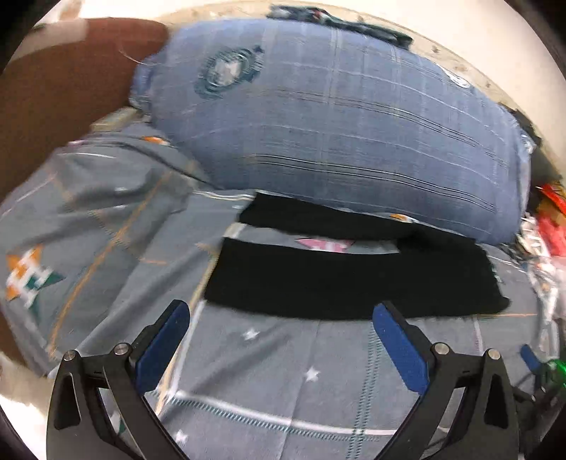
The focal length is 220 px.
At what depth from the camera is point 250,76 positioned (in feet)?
1.272

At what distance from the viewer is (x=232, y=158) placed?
0.462 meters

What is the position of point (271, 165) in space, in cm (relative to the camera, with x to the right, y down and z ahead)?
(-2.3, -15.9, 46.4)

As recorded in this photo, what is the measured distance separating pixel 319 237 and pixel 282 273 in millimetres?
113

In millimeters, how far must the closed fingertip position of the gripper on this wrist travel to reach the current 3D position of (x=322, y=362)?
144

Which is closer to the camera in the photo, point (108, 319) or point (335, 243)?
point (108, 319)

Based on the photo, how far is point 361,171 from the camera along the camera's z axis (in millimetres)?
451

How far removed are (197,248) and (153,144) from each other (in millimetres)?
280

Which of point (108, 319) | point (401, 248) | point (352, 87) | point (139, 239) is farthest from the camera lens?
point (352, 87)

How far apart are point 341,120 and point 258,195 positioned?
0.247 metres

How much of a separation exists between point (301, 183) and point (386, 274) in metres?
0.278

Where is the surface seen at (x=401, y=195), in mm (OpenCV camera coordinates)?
(290, -101, 465)

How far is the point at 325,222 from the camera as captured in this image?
1.279 feet

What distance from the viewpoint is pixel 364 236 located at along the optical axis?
1.199 feet

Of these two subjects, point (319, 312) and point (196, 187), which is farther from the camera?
point (196, 187)

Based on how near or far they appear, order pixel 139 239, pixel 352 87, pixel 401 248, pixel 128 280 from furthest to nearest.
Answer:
pixel 352 87 → pixel 401 248 → pixel 139 239 → pixel 128 280

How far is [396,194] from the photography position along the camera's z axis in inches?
18.35

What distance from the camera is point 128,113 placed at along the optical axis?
1.361 ft

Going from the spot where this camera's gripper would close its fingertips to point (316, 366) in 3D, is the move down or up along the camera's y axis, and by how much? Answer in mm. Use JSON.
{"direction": "down", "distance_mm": 110}

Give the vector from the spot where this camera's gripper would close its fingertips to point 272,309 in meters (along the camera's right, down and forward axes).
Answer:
(-0.011, 0.054, 0.127)

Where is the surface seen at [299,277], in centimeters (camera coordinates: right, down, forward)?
(2.4, 5.4, 29.2)

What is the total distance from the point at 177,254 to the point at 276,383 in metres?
0.239

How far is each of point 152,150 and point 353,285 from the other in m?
0.462

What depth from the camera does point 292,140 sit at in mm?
438

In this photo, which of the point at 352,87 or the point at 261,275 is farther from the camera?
the point at 352,87

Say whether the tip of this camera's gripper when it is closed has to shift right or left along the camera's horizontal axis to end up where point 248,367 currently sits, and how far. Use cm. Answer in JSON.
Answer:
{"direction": "left", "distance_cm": 3.6}

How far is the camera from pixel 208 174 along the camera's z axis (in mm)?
486
